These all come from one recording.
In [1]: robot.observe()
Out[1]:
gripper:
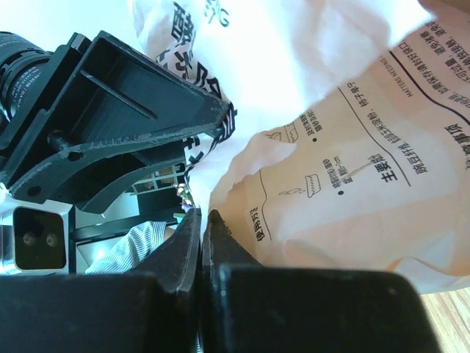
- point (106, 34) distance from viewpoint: 6.4 inches
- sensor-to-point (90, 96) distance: 6.6 inches
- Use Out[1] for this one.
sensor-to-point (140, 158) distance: 7.2 inches
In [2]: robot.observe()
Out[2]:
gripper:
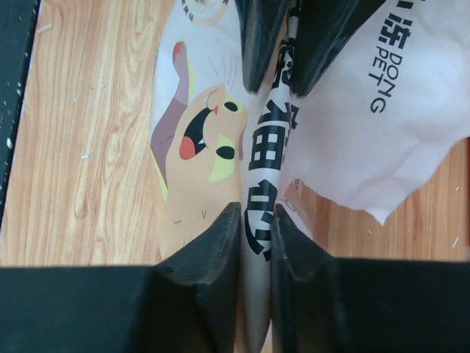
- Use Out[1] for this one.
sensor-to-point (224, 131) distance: 5.8 inches
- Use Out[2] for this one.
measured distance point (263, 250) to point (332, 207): 7.8 inches
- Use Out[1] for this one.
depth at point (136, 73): 6.5 inches
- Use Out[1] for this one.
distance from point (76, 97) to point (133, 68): 1.4 inches
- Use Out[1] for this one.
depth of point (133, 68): 6.6 inches
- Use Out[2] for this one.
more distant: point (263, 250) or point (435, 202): point (435, 202)
